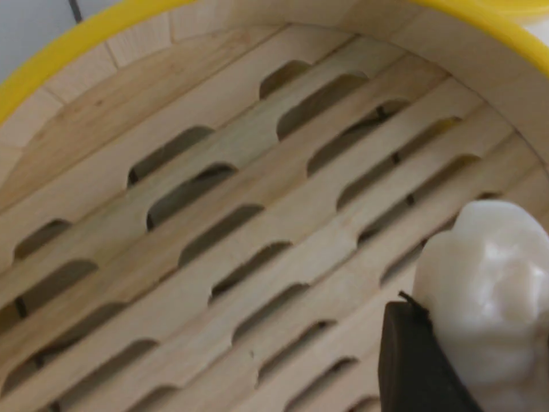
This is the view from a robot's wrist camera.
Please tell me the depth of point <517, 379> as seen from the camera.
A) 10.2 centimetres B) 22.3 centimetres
A
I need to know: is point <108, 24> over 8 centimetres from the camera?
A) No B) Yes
B
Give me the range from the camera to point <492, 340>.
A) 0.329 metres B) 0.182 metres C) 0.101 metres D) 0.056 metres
C
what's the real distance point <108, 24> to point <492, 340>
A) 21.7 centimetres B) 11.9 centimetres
B
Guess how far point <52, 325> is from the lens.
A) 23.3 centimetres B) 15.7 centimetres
B
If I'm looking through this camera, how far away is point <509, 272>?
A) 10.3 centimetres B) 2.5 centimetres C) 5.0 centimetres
A
